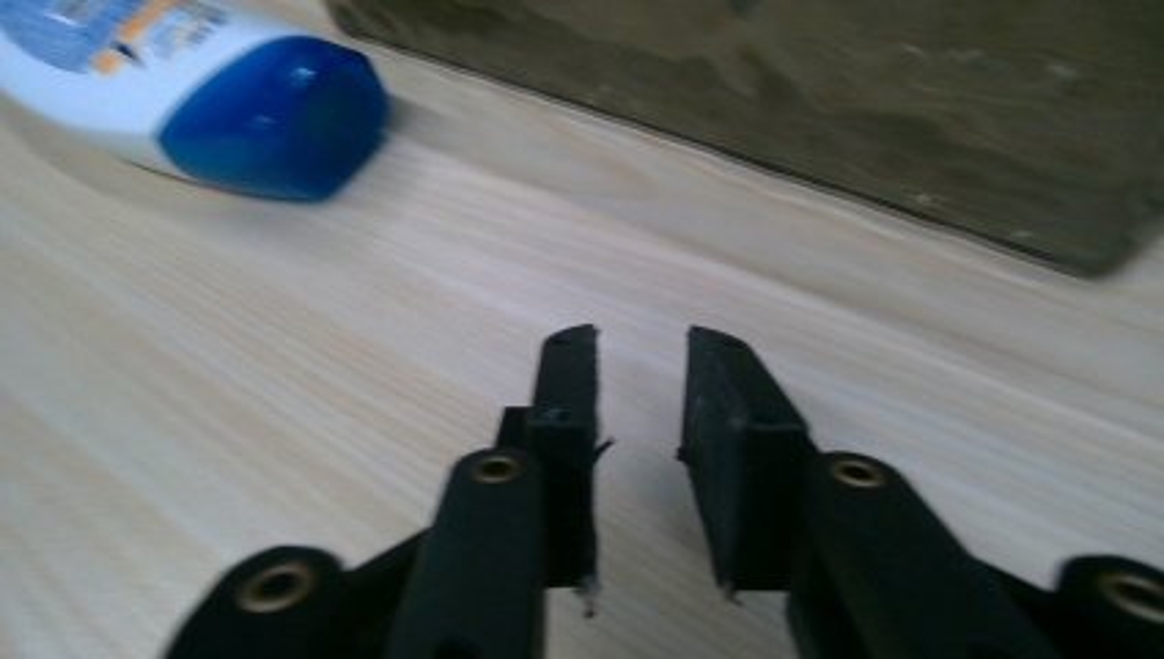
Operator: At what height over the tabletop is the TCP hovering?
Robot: 25 mm
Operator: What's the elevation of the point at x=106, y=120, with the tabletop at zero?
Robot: 25 mm
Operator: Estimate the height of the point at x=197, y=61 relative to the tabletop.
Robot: 34 mm
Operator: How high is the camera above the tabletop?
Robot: 126 mm
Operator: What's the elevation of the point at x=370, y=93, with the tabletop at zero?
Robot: 15 mm
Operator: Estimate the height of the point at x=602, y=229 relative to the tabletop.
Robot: 0 mm
